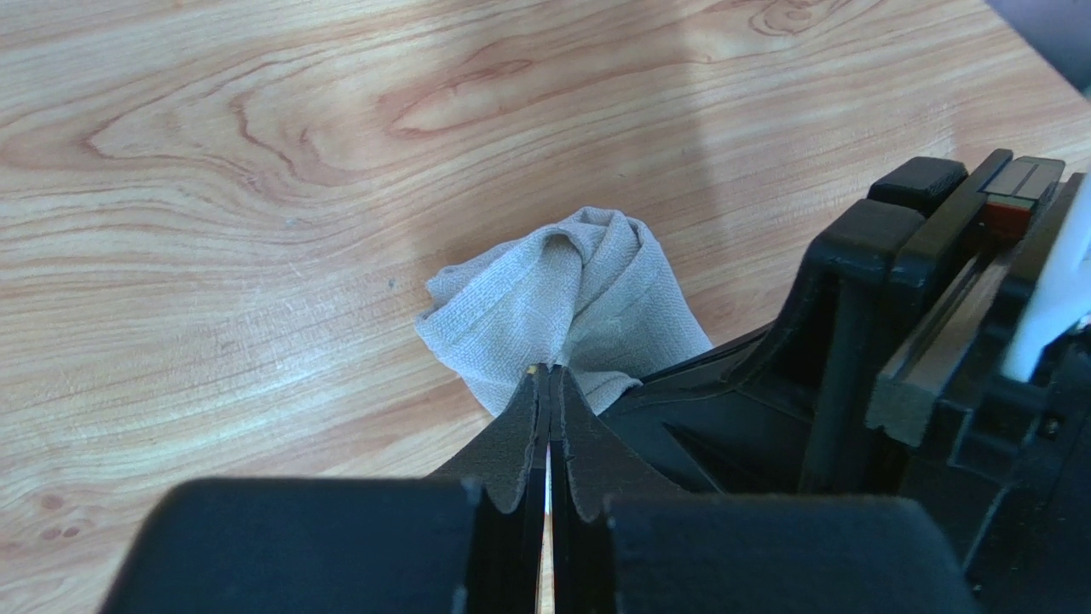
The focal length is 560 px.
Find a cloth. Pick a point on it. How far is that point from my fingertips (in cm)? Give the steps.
Where the fingertips would meet: pixel (550, 383), depth ≈ 14.9 cm
Cloth: pixel (566, 299), depth ≈ 15.7 cm
Forward = object depth − fingertip depth = 15.7 − 14.9 = 0.8 cm
Right of the fingertips ≈ 0.4 cm
Down from the fingertips ≈ -2.3 cm
Distance = √(forward² + right² + down²) = √(0.8² + 0.4² + (-2.3)²) = 2.5 cm
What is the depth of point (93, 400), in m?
0.166
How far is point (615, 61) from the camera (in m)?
0.182
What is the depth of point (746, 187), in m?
0.202
